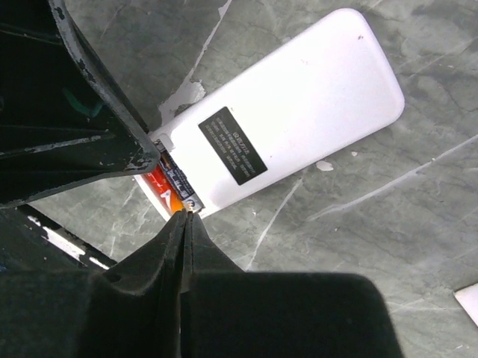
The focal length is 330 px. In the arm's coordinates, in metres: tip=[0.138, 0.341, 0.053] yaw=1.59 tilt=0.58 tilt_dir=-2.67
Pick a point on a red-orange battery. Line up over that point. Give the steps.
Red-orange battery: at (156, 177)
Spot straight below the gripper: (201, 196)
Gap right in the picture ≈ -0.027 m
Gap up in the picture ≈ 0.008 m
Picture right, in the arm's axes = (cos(yaw), sin(yaw)) = (cos(1.59), sin(1.59)) = (-0.019, 1.000)
Picture up, in the arm's axes = (-sin(yaw), cos(yaw)) = (-1.000, -0.019)
Move = gap right × picture right + gap up × picture up = -0.027 × (-0.019, 1.000) + 0.008 × (-1.000, -0.019) = (-0.007, -0.027) m
New position = tip + move = (0.138, 0.341) + (-0.007, -0.027) = (0.131, 0.314) m
Distance to move = √((-0.007)² + (-0.027)²) = 0.028 m
Already lined up (within 0.02 m)? 0.028 ≥ 0.02, so no
